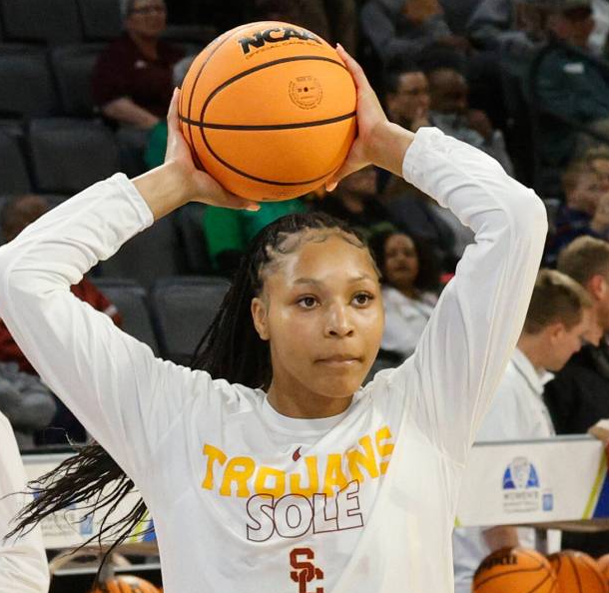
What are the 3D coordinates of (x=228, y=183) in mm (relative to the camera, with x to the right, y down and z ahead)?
(-142, -211, 5062)

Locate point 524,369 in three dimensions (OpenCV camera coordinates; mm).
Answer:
(755, 252, 9309)

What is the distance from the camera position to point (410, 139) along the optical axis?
4.91 metres

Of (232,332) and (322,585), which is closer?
(322,585)

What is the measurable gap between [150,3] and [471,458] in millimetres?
7039

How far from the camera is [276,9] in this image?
1550cm

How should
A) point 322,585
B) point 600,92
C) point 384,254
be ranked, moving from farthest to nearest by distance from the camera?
point 600,92 > point 384,254 > point 322,585

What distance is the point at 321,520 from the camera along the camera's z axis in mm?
4610

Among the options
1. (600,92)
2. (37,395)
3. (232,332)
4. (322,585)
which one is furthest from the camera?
(600,92)

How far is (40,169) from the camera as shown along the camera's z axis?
14278 mm

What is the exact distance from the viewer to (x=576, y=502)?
9173 mm

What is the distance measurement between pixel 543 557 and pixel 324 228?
14.3 ft

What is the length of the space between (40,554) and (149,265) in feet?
24.7

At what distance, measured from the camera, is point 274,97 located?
5007mm

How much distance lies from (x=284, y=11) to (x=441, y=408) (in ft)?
35.2

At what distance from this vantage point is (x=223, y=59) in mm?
5141

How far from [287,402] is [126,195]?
1.54ft

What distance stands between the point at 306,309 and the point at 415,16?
1252 centimetres

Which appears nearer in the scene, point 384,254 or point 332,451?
point 332,451

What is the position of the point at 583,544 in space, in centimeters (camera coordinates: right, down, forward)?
(110, 98, 1070)

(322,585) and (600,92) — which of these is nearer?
(322,585)

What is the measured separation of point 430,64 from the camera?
1584cm

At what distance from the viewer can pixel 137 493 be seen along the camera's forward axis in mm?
8412
